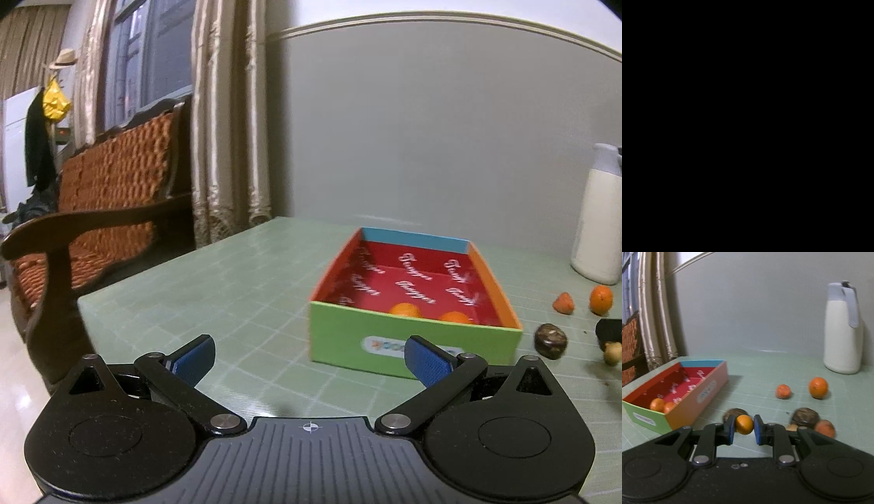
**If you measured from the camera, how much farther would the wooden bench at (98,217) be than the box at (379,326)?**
12.7 in

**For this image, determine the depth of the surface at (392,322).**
7.7 in

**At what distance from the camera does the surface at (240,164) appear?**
28.5 in

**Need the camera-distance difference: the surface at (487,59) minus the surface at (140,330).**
6.5 in

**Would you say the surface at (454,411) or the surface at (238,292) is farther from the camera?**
the surface at (238,292)

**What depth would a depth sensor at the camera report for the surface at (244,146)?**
28.1 in

